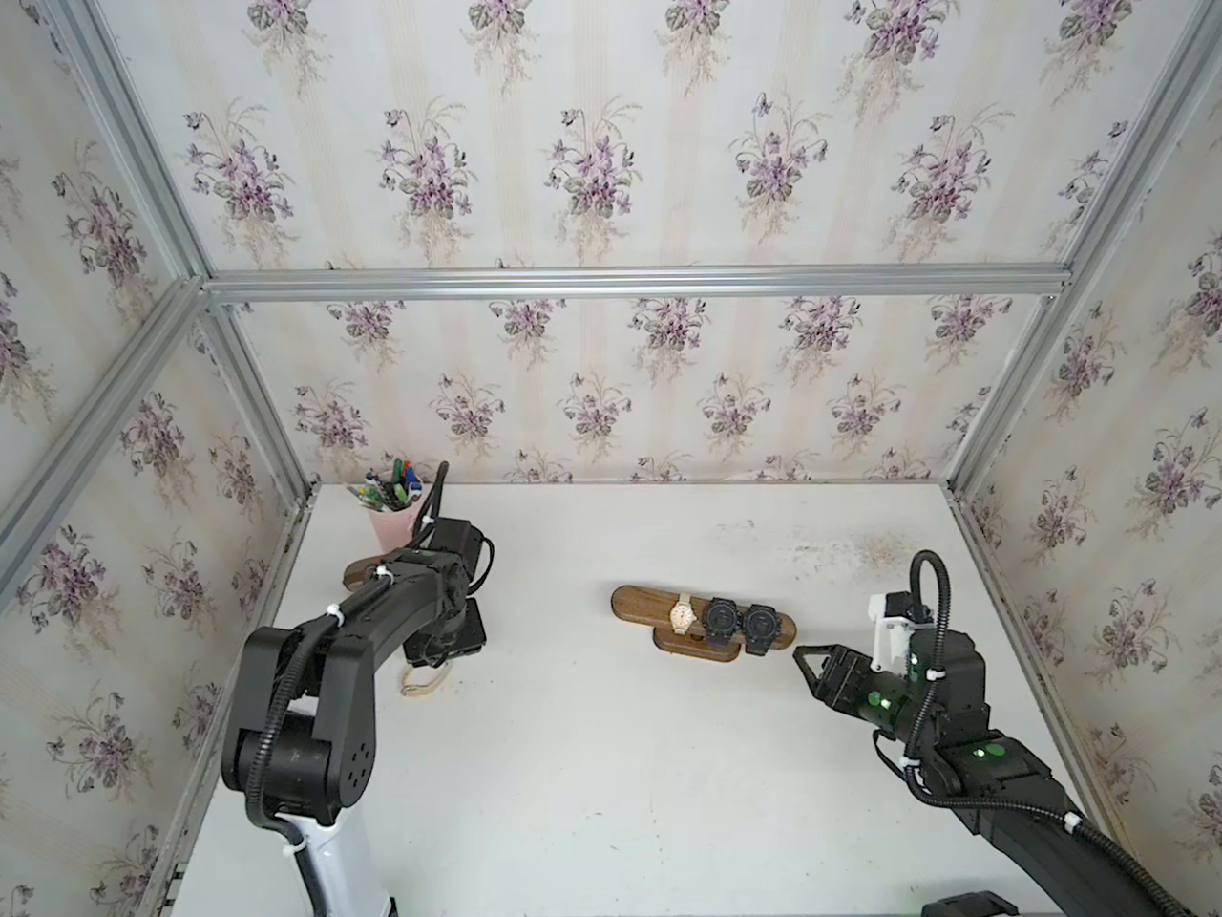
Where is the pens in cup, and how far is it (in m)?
(395, 493), 1.034 m
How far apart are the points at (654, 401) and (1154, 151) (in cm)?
69.2
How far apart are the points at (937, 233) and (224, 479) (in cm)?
106.9
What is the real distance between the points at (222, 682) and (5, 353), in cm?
51.9
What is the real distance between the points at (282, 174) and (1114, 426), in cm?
112.6
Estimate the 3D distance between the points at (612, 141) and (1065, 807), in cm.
84.9
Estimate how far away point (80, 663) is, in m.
0.759
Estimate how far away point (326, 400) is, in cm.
112.1
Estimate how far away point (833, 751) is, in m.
0.912
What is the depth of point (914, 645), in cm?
65.6
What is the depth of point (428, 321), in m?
1.031
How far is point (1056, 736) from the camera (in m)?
0.941
